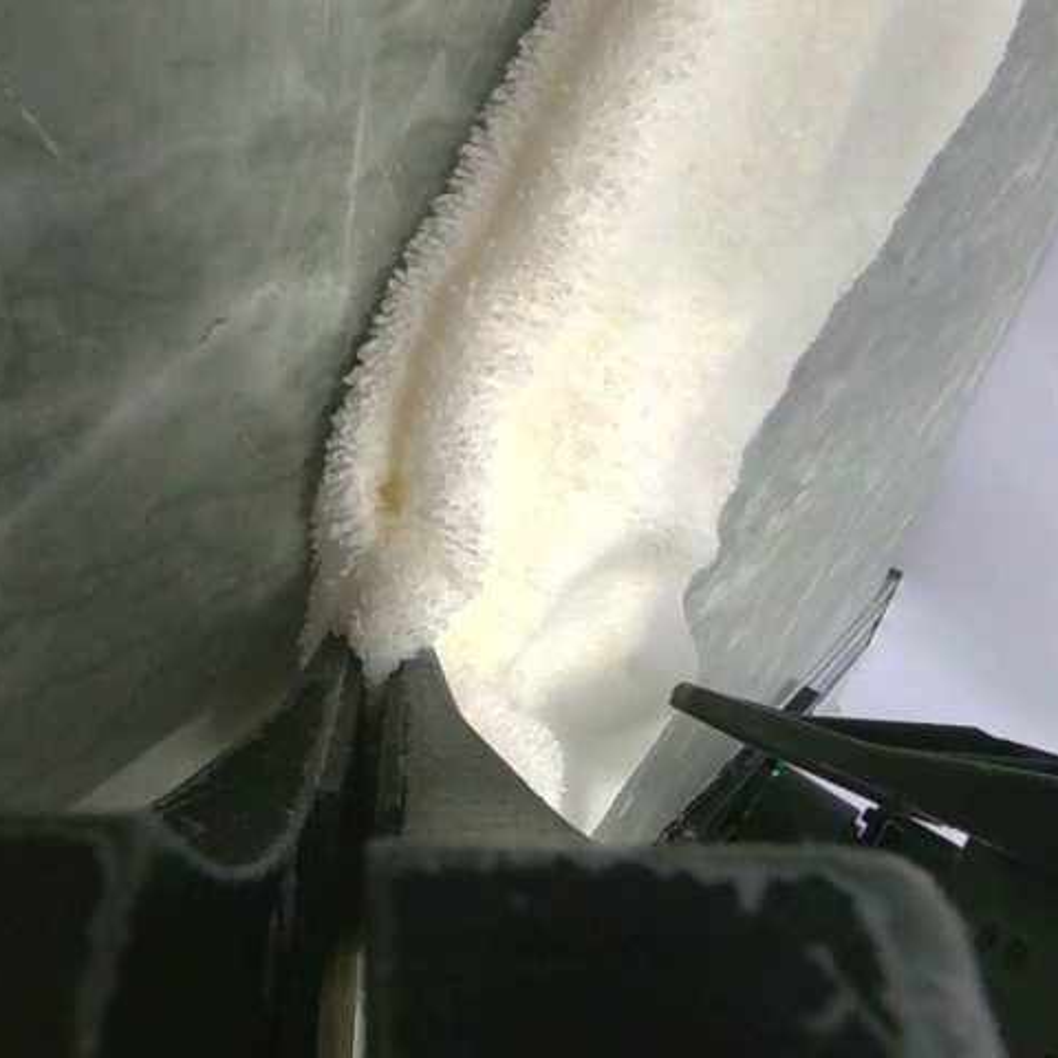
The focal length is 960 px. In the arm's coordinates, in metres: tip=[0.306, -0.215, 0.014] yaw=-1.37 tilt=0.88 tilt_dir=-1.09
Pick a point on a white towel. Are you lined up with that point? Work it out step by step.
White towel: pixel (710, 137)
Spot straight below the gripper: (331, 611)
Gap right in the picture ≈ 0.060 m
Gap up in the picture ≈ 0.066 m
Picture right, in the arm's axes = (cos(yaw), sin(yaw)) = (cos(-1.37), sin(-1.37)) = (0.199, -0.980)
Picture up, in the arm's axes = (-sin(yaw), cos(yaw)) = (0.980, 0.199)
Move = gap right × picture right + gap up × picture up = 0.060 × (0.199, -0.980) + 0.066 × (0.980, 0.199) = (0.077, -0.046) m
Goal = tip + move = (0.306, -0.215) + (0.077, -0.046) = (0.383, -0.261) m
Distance to move = √(0.077² + (-0.046)²) = 0.090 m
Lined up (within 0.02 m)? 0.090 ≥ 0.02, so no
